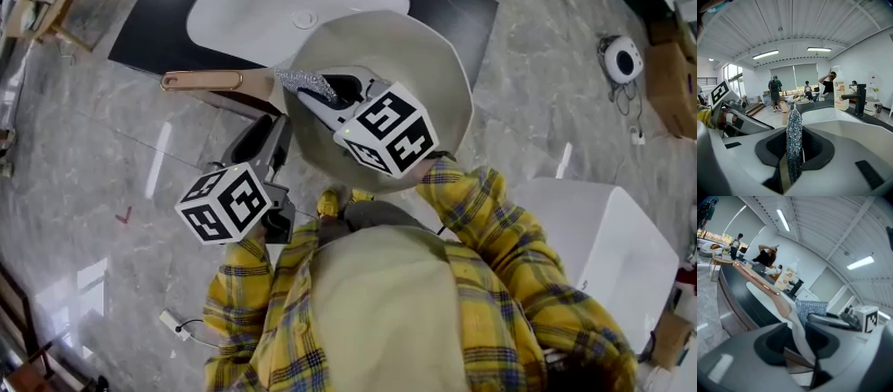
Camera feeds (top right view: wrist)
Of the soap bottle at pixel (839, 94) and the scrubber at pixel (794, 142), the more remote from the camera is the soap bottle.
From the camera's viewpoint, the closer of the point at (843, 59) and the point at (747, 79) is the point at (843, 59).
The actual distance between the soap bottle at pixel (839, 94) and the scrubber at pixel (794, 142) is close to 0.40 m.
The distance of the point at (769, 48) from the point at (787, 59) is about 1.60 m.
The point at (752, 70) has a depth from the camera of 3.17 m.
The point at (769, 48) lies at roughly 1.90 m from the camera.
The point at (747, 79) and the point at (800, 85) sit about 3.62 m from each other.
